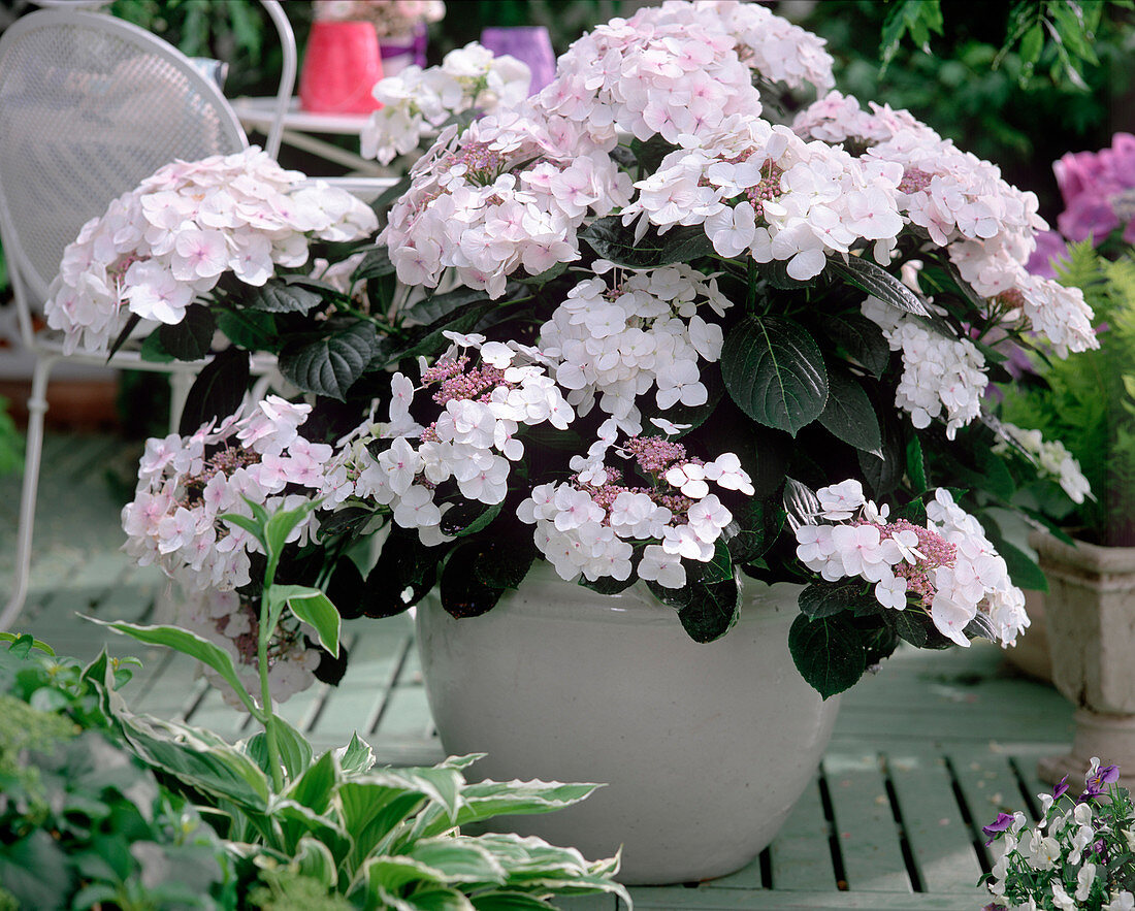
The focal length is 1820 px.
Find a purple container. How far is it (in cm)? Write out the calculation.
Location: (524, 50)
Edge pixels: (489, 26), (555, 72)
Apparent size = √((555 − 489)² + (72 − 26)²) = 80 px
Physical size ≈ 9.3 cm
Distance from the camera = focal length × physical size / apparent size = 1820 × 9.3 / 80 = 211.6 cm
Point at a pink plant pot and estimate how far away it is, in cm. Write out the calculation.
Location: (341, 68)
Edge pixels: (331, 112), (350, 22)
Apparent size = √((350 − 331)² + (112 − 22)²) = 92 px
Physical size ≈ 10.9 cm
Distance from the camera = focal length × physical size / apparent size = 1820 × 10.9 / 92 = 215.6 cm
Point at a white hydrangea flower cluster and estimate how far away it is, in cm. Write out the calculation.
Location: (192, 241)
Edge pixels: (44, 305), (347, 192)
Apparent size = √((347 − 44)² + (305 − 192)²) = 323 px
Physical size ≈ 24.9 cm
Distance from the camera = focal length × physical size / apparent size = 1820 × 24.9 / 323 = 140.3 cm
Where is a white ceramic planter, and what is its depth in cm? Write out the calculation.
Location: (631, 719)
Edge pixels: (420, 648), (808, 777)
Apparent size = √((808 − 420)² + (777 − 648)²) = 409 px
Physical size ≈ 32.3 cm
Distance from the camera = focal length × physical size / apparent size = 1820 × 32.3 / 409 = 143.7 cm
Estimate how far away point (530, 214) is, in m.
1.309
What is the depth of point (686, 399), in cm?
130.4
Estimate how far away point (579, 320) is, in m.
1.306
